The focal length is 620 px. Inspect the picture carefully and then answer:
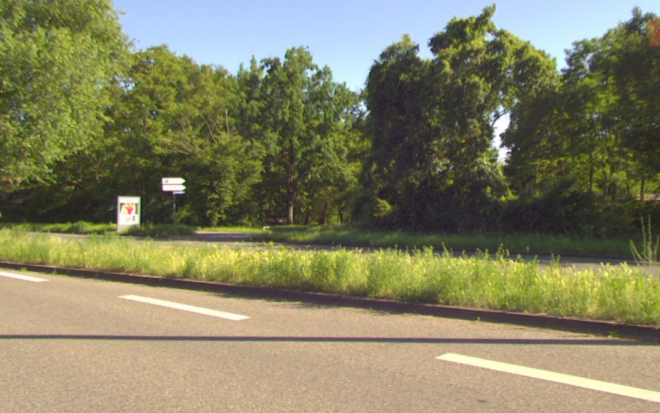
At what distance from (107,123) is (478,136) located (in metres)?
18.3

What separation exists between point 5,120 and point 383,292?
533 inches

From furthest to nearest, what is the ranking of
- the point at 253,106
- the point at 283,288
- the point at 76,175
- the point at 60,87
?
the point at 76,175
the point at 253,106
the point at 60,87
the point at 283,288

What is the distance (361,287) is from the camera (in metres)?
9.12

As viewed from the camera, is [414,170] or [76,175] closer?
[414,170]

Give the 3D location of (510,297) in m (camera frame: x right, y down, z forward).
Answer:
(2.39, 1.17, 8.04)

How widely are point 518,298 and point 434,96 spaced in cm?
2354

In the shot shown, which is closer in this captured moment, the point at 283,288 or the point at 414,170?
the point at 283,288

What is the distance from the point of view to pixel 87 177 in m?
66.3

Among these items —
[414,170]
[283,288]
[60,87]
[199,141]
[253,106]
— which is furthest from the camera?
[199,141]

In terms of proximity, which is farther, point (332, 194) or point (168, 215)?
point (332, 194)

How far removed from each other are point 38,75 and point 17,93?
43.3 inches

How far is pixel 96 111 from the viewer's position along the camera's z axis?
794 inches

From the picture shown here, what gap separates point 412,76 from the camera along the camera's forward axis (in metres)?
33.8

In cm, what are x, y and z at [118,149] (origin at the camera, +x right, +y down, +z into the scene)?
(-1784, -476, 5348)

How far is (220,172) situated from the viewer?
4476 centimetres

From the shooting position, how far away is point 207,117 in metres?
51.3

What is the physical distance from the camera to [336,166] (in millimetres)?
53027

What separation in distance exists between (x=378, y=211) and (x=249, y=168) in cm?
1308

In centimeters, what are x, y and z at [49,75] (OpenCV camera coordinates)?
(-769, -350, 1738)

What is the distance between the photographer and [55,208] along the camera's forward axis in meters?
62.9

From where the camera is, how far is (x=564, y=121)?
1641 inches

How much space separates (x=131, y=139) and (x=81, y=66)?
120 ft
